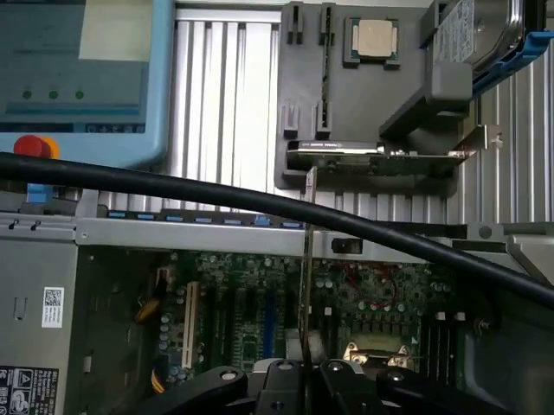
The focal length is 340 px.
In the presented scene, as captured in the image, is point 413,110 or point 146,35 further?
point 146,35

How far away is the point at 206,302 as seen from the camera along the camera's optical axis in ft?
1.178

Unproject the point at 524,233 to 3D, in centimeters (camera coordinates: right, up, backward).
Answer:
(18.4, -1.7, -25.0)

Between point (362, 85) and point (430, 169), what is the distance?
0.429 feet

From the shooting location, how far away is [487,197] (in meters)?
0.389

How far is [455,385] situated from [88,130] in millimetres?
471

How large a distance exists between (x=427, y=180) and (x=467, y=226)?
170mm

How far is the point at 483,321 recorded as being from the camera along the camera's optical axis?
1.091 feet

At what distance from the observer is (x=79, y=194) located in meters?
0.388

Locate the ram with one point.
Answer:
[306,259]

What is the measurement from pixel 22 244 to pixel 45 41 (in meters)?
0.273

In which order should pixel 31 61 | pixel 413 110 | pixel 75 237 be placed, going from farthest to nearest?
pixel 31 61
pixel 413 110
pixel 75 237

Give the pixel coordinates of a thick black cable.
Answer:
(260,200)

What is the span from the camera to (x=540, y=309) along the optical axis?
0.258 metres

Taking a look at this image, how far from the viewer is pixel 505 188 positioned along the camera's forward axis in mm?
389

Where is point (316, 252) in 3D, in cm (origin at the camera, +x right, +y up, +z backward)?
(2.5, -2.6, -21.5)

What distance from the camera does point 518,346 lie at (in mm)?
286

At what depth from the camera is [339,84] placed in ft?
1.273

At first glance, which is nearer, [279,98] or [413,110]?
[413,110]
